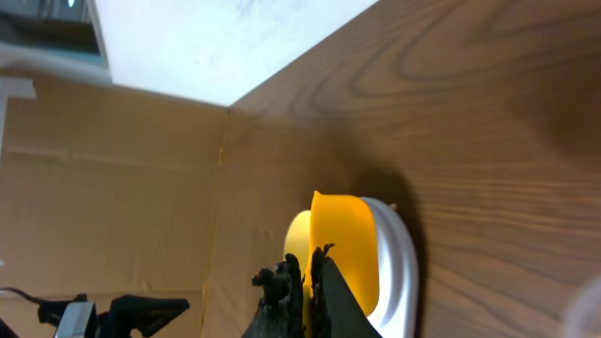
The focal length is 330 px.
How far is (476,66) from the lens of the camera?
0.296 metres

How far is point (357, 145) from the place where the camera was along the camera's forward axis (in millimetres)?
442

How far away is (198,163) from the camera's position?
1069 millimetres

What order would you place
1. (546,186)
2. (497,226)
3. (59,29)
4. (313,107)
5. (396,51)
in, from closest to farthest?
(546,186)
(497,226)
(396,51)
(313,107)
(59,29)

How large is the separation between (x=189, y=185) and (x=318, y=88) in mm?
656

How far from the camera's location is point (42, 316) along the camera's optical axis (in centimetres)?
32.4

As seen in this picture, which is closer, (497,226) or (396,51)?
(497,226)

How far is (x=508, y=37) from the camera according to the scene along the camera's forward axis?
10.75 inches

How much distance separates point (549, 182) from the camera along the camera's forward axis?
9.22 inches

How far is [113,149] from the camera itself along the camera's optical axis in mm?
965

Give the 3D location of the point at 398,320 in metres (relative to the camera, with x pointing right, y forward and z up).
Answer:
(0.091, 0.313, -0.141)

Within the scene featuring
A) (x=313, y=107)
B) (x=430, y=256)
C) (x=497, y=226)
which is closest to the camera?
(x=497, y=226)

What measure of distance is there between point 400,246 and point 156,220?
878 millimetres

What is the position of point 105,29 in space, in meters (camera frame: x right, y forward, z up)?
(-0.366, 0.612, 0.262)

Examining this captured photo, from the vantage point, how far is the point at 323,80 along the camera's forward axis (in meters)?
0.546

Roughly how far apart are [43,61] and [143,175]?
1.320 feet

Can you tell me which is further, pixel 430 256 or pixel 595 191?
pixel 430 256

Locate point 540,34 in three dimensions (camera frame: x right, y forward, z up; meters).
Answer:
(0.181, 0.250, 0.102)

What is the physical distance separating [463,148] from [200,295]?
989mm

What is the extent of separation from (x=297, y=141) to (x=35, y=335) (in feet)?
2.939

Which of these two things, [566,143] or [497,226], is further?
[497,226]

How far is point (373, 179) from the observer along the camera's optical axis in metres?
0.404

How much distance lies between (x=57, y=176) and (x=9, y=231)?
0.177 metres
